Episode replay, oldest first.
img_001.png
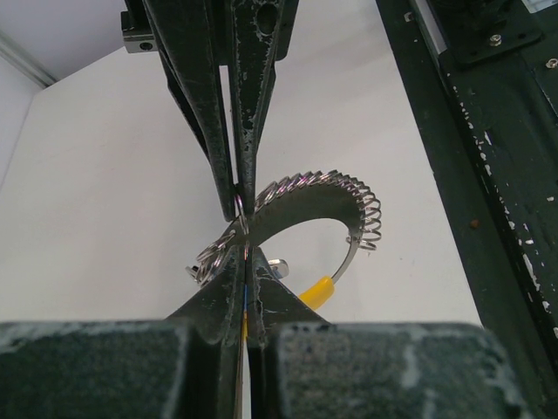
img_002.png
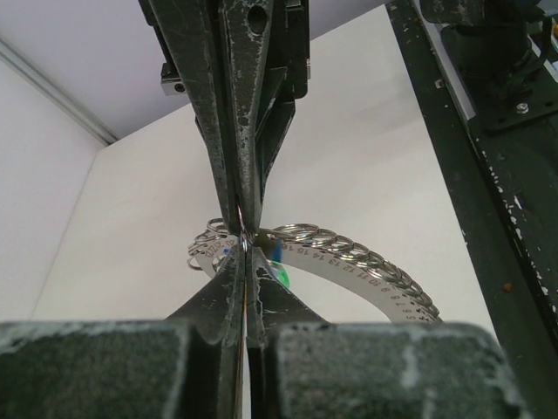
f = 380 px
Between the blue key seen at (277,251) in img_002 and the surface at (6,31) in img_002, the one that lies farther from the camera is the surface at (6,31) in img_002.
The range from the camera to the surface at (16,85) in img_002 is 0.740m.
